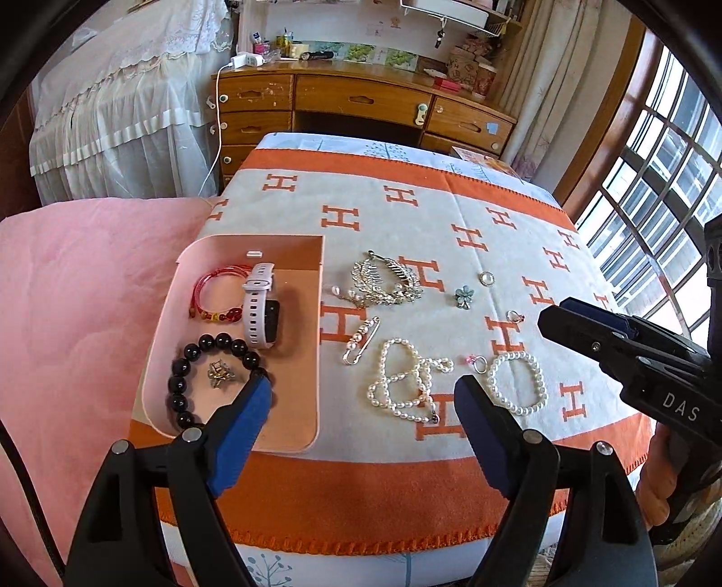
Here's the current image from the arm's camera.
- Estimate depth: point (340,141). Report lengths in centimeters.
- approximately 46.4 centimeters
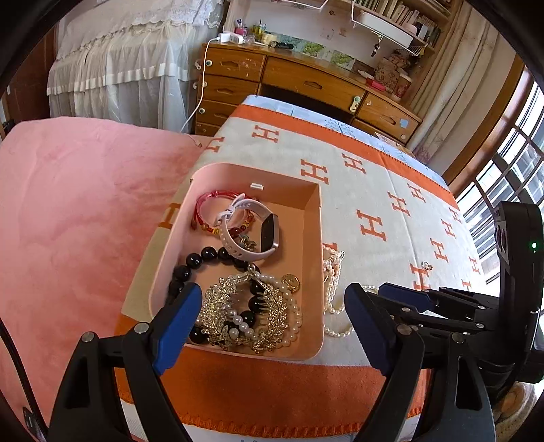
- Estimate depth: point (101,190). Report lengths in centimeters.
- approximately 34.8 centimeters
